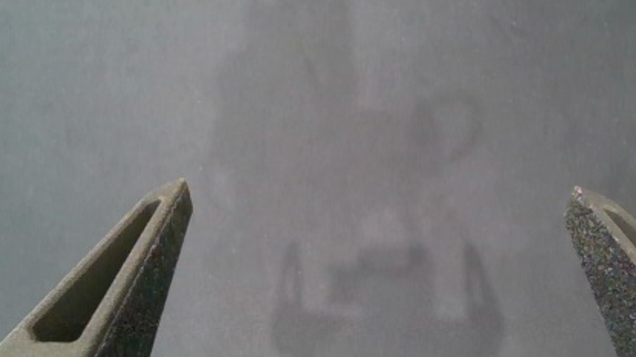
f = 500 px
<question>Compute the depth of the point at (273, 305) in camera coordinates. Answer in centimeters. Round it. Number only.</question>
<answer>29</answer>
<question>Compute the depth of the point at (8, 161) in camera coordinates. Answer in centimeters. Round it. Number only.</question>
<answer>32</answer>
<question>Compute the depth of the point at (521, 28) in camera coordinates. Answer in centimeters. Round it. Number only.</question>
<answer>29</answer>
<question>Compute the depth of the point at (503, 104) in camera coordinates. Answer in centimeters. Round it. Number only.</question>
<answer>29</answer>
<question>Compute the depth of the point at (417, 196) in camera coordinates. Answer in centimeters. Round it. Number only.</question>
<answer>29</answer>
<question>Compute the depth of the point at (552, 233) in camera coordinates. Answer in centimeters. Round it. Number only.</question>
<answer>28</answer>
